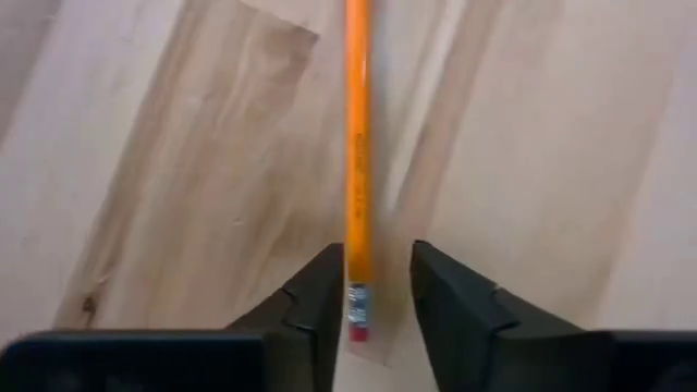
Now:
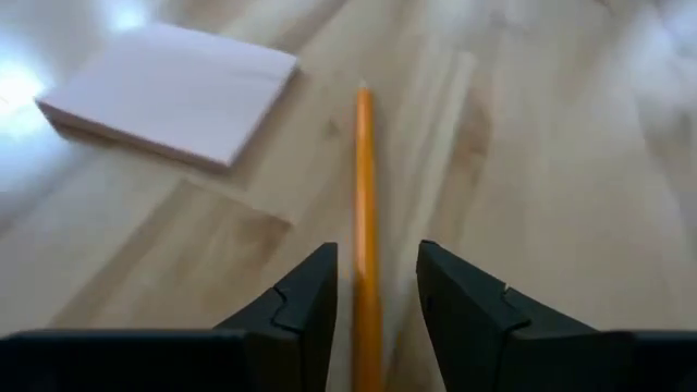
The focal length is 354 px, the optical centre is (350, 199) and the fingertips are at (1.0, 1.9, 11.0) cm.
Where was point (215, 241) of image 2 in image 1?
[245, 55]
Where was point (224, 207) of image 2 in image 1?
[247, 15]
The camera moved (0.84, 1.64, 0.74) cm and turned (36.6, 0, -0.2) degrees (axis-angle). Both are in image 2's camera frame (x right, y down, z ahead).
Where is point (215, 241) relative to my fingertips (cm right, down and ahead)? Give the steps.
In image 1: (245, 55)
Lens distortion: small
Corrected for the turn = (245, 55) rotated by (-36.6, 0, 0.2) degrees = (250, 290)
Shift in y = 290 - 241 = 49 px
Pixels from centre = 290 - 199 = 91 px
Depth = (focal length · move down - pixels from centre · move ahead) / shift = (354 · 1.64 - 91 · 0.74) / 49 = (580.56 - 67.34) / 49 = 513.22 / 49 = 10.5 cm
Right of the camera = (x - centre x) · depth / focal length = (215 - 350) · 10.5 / 354 = -4.0 cm
Down from the camera = (y - centre y) · depth / focal length = (241 - 199) · 10.5 / 354 = 1.2 cm
From the fingertips = (right, down, depth) - fingertips = (-4.0, 1.2, 10.5) - (1.0, 1.9, 11.0) = (-5.0, -0.7, -0.5) cm
Between the fingers? no
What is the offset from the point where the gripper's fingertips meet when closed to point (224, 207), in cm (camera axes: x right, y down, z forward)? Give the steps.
In image 1: (247, 15)
Lens distortion: small
Corrected for the turn = (247, 15) rotated by (-36.6, 0, 0.2) degrees = (258, 256)
Shift in y = 256 - 207 = 49 px
Pixels from centre = 256 - 199 = 57 px
Depth = (focal length · move down - pixels from centre · move ahead) / shift = (354 · 1.64 - 57 · 0.74) / 49 = (580.56 - 42.18) / 49 = 538.38 / 49 = 11.0 cm
Right of the camera = (x - centre x) · depth / focal length = (224 - 350) · 11.0 / 354 = -3.9 cm
Down from the camera = (y - centre y) · depth / focal length = (207 - 199) · 11.0 / 354 = 0.2 cm
From the fingertips = (right, down, depth) - fingertips = (-3.9, 0.2, 11.0) - (1.0, 1.9, 11.0) = (-4.9, -1.7, 0.0) cm
Between the fingers? maybe
